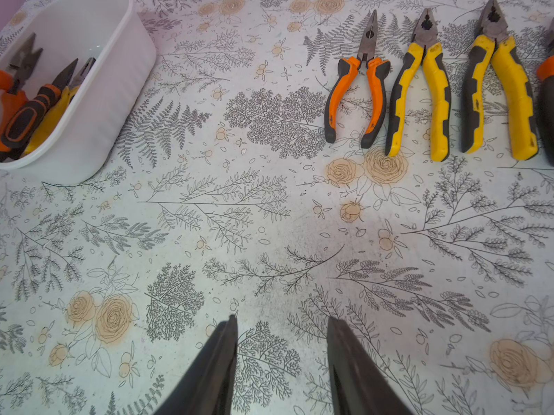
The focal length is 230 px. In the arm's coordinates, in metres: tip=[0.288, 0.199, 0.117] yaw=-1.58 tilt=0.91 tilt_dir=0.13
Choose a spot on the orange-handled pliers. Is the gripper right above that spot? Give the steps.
Orange-handled pliers: at (349, 65)
Where the gripper would land: (301, 328)
Error right in the picture ≈ 0.061 m
Error up in the picture ≈ 0.234 m
Picture right, in the arm's axes = (cos(yaw), sin(yaw)) = (cos(-1.58), sin(-1.58)) = (-0.009, -1.000)
Picture up, in the arm's axes = (-sin(yaw), cos(yaw)) = (1.000, -0.009)
Move = error right · picture right + error up · picture up = 0.061 · (-0.009, -1.000) + 0.234 · (1.000, -0.009) = (0.233, -0.063) m
New position = tip + move = (0.288, 0.199) + (0.233, -0.063) = (0.521, 0.136) m
Length of the move = √(0.233² + (-0.063)²) = 0.241 m
Lined up (within 0.02 m)? 0.241 ≥ 0.02, so no
